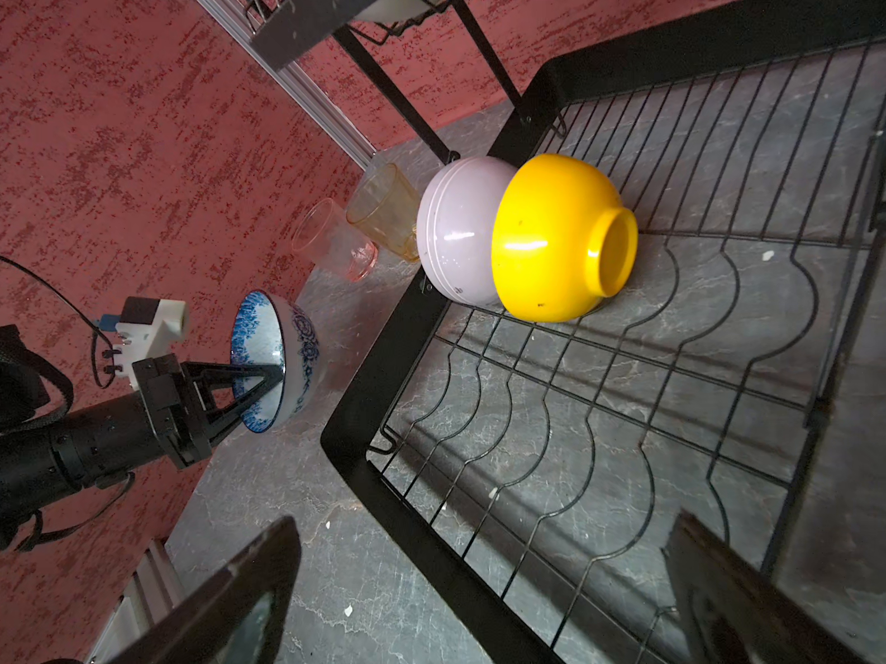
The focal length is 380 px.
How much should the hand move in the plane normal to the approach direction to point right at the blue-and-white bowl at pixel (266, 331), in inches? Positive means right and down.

[-8.1, 3.3]

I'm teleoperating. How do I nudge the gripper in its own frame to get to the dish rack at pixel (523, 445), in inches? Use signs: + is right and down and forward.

[1.4, 4.4, 5.9]

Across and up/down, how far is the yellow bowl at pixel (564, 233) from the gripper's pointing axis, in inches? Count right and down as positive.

[2.1, -1.3]

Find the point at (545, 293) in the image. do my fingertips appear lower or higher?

Lower.

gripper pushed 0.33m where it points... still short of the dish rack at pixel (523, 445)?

No.

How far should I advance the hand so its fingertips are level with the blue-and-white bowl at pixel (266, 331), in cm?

27.2

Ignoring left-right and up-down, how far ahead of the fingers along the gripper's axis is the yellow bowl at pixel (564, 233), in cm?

15.6

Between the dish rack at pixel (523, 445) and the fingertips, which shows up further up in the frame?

The dish rack at pixel (523, 445).

